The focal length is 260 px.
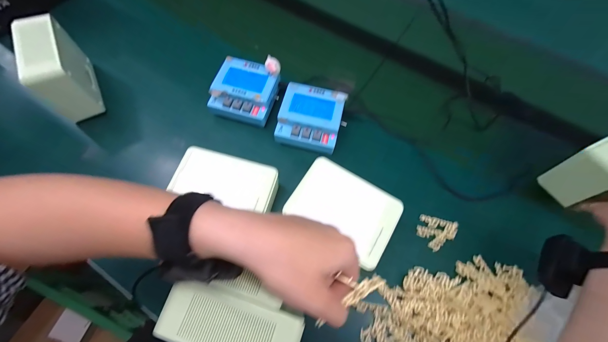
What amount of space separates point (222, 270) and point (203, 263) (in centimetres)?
2.0

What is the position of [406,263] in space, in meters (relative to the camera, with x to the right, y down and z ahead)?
(0.146, 0.132, 0.366)

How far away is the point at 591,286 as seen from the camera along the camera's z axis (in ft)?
0.834

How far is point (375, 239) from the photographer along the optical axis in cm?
33.4

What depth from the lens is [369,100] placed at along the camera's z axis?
502 mm

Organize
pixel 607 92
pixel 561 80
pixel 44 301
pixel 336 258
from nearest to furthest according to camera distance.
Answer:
pixel 336 258
pixel 607 92
pixel 561 80
pixel 44 301

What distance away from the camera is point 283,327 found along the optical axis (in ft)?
0.812

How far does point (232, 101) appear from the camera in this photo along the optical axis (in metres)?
0.441

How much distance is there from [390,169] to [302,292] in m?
0.295

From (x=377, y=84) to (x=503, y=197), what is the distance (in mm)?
300

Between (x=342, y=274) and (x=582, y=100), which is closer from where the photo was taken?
(x=342, y=274)

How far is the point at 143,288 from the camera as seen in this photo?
285mm

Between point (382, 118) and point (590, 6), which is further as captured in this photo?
point (590, 6)

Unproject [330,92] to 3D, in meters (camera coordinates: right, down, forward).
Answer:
(0.046, -0.133, 0.439)

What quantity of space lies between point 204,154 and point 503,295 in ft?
1.484

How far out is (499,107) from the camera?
1.622ft

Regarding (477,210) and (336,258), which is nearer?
(336,258)

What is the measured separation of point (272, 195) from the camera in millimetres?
364

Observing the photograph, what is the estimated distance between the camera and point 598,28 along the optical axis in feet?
2.115

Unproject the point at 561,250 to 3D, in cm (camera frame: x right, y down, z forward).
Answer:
(29.1, 9.0, 29.1)

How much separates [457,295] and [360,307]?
0.127 metres

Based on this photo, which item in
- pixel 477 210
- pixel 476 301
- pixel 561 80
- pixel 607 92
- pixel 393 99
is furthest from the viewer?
pixel 561 80

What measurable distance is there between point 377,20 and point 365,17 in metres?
0.042
